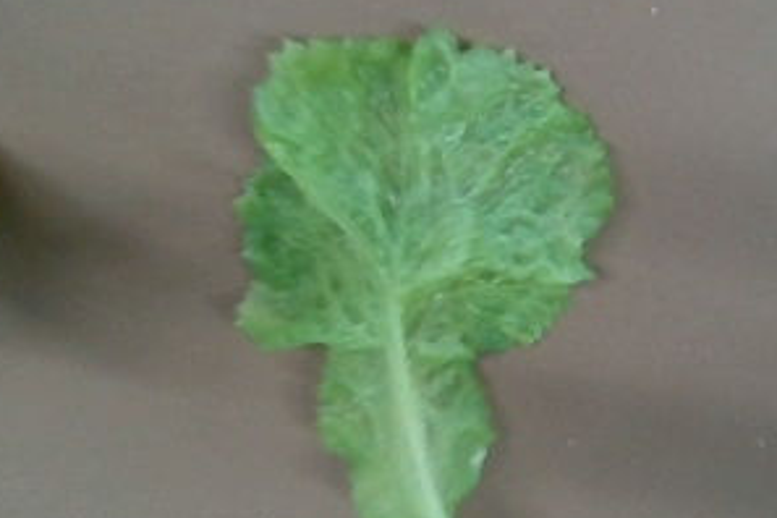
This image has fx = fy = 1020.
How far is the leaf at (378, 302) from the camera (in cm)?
32.5
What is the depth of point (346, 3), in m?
0.31
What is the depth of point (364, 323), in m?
0.31
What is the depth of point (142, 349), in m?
0.35
